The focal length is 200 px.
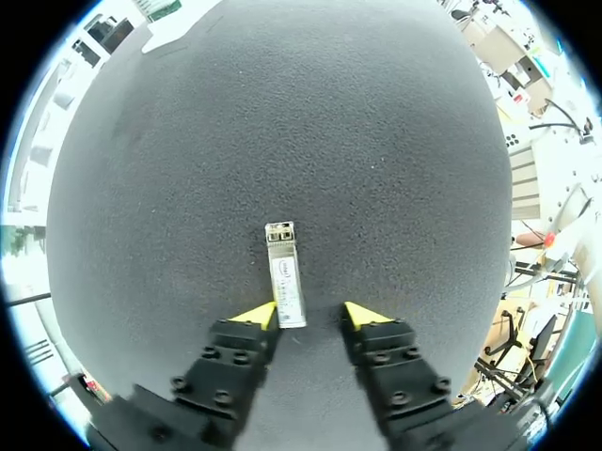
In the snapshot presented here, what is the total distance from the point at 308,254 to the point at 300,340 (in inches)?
1.95

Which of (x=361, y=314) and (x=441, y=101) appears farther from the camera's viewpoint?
(x=441, y=101)

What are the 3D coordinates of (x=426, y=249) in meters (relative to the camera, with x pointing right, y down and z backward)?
(0.069, 0.012, -0.103)

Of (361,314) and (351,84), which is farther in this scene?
(351,84)

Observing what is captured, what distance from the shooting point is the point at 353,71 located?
0.106 m

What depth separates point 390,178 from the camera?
0.104 meters

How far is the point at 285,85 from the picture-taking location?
0.342 ft

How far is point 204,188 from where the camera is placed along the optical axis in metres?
0.100

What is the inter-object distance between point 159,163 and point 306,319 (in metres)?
0.137

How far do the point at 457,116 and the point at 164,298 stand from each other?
0.256 metres

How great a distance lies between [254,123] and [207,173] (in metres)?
0.040

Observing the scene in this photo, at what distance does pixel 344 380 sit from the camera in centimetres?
9.7

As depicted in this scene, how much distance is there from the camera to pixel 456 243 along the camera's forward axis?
0.340 ft

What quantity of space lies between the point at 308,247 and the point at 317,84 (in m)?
0.106

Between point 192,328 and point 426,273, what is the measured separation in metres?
0.147

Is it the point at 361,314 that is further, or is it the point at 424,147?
the point at 424,147

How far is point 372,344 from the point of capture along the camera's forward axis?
6.6 centimetres

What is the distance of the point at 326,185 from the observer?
10.2 centimetres

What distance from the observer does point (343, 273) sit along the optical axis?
3.95 inches

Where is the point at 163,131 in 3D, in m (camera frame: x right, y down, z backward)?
(-0.107, -0.072, -0.101)

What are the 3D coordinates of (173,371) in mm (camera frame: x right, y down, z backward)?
(-104, 107, -93)
